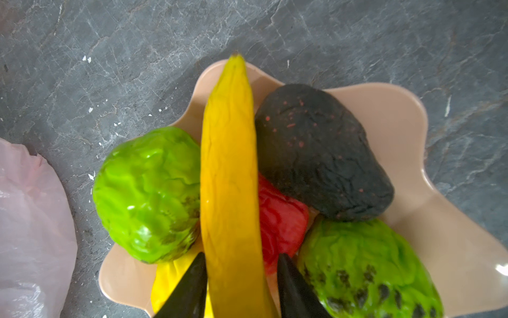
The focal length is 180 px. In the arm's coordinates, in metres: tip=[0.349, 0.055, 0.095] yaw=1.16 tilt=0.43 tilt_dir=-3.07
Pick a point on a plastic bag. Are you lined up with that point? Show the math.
Plastic bag: at (37, 235)
Where the gripper would land: (246, 260)
Error right in the picture ≈ -0.234 m
Error up in the picture ≈ -0.034 m, ignoring height (the point only appears above the landing spot because of the viewpoint)
Picture right, in the arm's axes = (cos(yaw), sin(yaw)) = (cos(1.16), sin(1.16)) = (0.399, 0.917)
Picture up, in the arm's axes = (-sin(yaw), cos(yaw)) = (-0.917, 0.399)
Move = error right × picture right + error up × picture up = -0.234 × (0.399, 0.917) + (-0.034) × (-0.917, 0.399) = (-0.062, -0.228) m
New position = tip + move = (0.349, 0.055) + (-0.062, -0.228) = (0.287, -0.173) m
Distance to move = √((-0.062)² + (-0.228)²) = 0.236 m
Lined up (within 0.02 m)? 0.236 ≥ 0.02, so no
